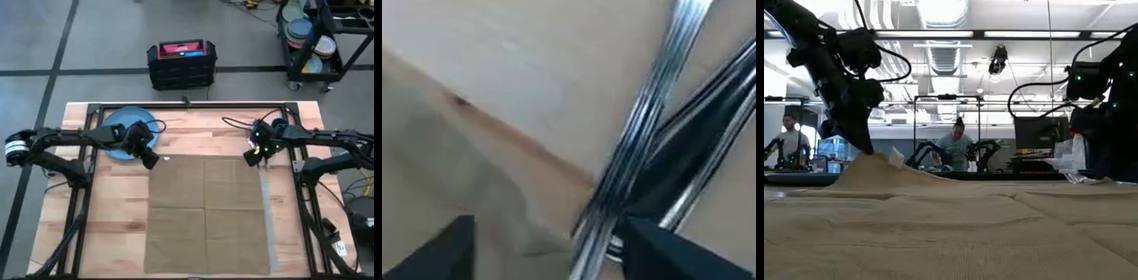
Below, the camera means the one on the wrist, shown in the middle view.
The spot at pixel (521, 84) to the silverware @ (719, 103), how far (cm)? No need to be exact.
5cm

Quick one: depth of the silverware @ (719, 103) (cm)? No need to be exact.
11cm

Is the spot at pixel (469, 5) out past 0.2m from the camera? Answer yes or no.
no

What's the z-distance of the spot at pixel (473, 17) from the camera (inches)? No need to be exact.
5in

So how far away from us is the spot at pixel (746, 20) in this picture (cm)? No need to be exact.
11cm

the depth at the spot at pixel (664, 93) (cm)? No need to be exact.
11cm

